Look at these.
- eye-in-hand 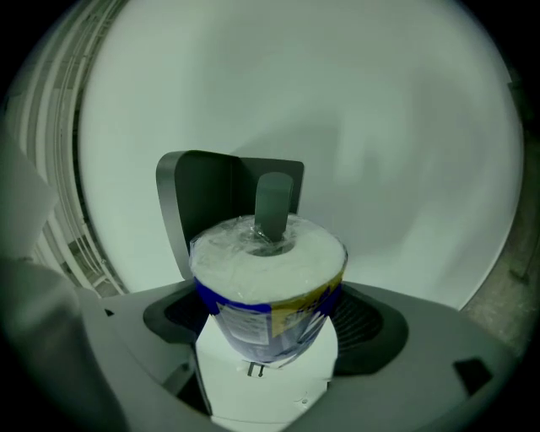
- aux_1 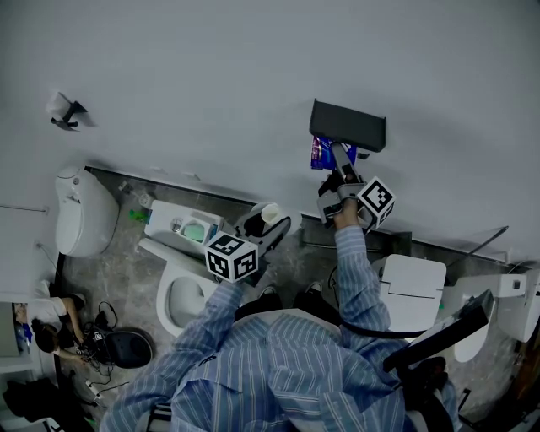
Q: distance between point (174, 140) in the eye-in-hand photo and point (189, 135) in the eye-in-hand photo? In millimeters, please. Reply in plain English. 34 mm
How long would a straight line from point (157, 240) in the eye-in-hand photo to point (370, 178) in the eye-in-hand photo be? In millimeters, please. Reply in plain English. My estimate is 421 mm.
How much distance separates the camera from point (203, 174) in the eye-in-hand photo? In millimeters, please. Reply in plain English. It's roughly 89 mm from the lens.
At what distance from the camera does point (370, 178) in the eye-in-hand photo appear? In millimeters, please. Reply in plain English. Around 119 mm.
